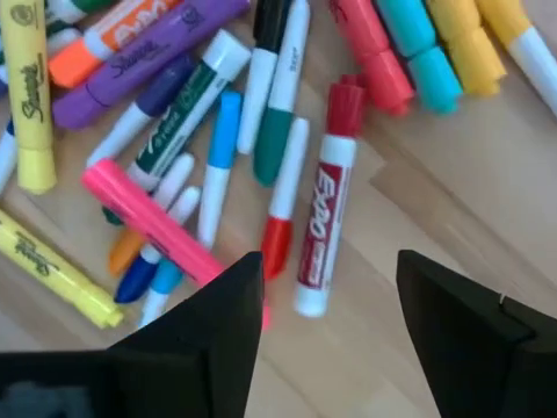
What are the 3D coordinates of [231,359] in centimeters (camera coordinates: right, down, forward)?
(-0.9, 2.9, 7.3)

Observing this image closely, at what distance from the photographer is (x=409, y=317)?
9.6 cm

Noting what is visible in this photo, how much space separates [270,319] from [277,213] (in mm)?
68

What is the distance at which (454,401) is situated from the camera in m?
0.076

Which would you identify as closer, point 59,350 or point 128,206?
point 128,206

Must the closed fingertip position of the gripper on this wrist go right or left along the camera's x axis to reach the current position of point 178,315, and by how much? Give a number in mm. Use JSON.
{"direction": "left", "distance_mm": 36}

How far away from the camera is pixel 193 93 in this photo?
0.601 feet

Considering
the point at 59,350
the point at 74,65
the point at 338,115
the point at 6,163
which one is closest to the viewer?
the point at 338,115

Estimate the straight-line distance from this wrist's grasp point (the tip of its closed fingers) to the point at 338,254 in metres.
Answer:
0.096

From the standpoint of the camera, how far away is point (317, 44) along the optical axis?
179 millimetres

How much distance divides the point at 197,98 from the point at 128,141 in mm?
51

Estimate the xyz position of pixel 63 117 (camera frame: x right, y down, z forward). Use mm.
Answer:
(-113, -48, 205)

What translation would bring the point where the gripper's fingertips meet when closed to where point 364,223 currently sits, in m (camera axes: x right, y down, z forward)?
(0.027, -0.010, 0.087)

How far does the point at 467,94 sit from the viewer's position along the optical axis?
16.9 cm

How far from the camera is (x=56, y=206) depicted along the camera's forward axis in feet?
0.780

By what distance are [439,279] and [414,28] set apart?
0.118m

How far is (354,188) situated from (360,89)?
5.0 centimetres

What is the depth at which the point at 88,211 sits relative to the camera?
0.233m

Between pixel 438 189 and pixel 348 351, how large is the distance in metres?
0.104

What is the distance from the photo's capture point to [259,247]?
0.212 metres

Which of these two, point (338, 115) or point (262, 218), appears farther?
point (262, 218)

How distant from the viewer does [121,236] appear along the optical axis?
0.231 m

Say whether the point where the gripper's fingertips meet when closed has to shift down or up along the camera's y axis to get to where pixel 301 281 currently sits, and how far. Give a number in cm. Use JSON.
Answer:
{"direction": "down", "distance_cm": 1.9}

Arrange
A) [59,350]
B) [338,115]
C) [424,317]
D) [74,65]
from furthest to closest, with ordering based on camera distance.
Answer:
[59,350]
[74,65]
[338,115]
[424,317]

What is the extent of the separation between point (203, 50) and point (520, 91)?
5.96 inches

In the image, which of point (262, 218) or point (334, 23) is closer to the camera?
point (334, 23)

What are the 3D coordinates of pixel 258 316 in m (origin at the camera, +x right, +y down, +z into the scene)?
(-0.005, 0.027, 0.097)
